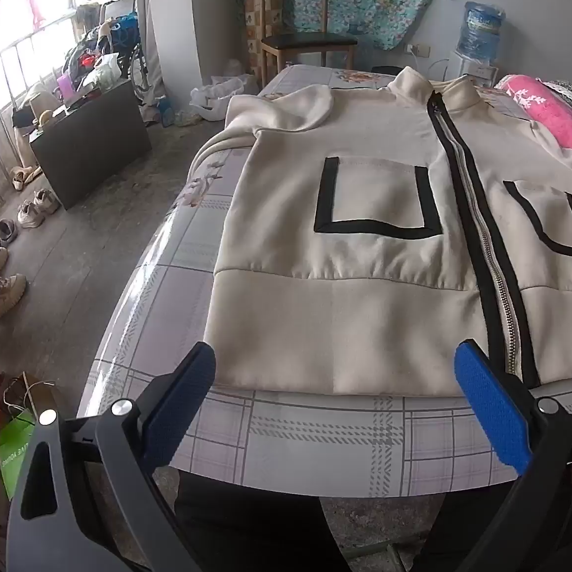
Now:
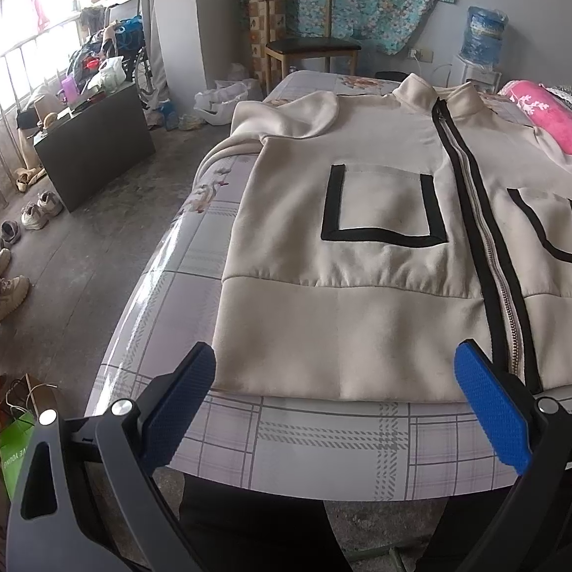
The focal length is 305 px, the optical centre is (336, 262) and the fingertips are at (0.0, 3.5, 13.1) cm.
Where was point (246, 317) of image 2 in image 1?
[239, 310]
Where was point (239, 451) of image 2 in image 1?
[231, 446]
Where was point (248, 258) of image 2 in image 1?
[241, 250]
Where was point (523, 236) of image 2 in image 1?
[520, 230]
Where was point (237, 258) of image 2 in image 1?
[229, 250]
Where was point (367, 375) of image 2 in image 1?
[362, 368]
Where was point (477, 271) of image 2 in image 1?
[472, 263]
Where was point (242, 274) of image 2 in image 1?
[234, 267]
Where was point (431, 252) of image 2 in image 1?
[426, 244]
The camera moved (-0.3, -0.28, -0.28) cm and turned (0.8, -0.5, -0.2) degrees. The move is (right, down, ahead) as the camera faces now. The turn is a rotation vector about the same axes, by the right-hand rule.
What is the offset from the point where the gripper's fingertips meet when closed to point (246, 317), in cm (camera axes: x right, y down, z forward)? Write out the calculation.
Same point in image 1: (239, 310)
Lens distortion: small
With the camera's turn undone = (239, 310) rotated by (-0.8, 0.5, 0.2) degrees = (242, 314)
Shift in x = 242 − 246 = -4 px, too small to triangulate
Depth ≈ 21.7 cm
Right of the camera ≈ -6.7 cm
Down from the camera ≈ 4.1 cm
Offset = (right, down, depth) − fingertips = (-6.7, 4.1, 21.7) − (0.0, 3.5, 13.1) = (-6.7, 0.6, 8.6) cm
Would the fingertips close on that exact spot? no
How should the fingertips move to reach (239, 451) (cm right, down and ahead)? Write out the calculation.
Same point in image 1: (231, 446)
Lens distortion: too large to triangulate
Depth ≈ 16.3 cm
Right of the camera ≈ -6.3 cm
Down from the camera ≈ 12.3 cm
Offset = (right, down, depth) − fingertips = (-6.3, 12.3, 16.3) − (0.0, 3.5, 13.1) = (-6.3, 8.8, 3.2) cm
Would the fingertips close on that exact spot? no
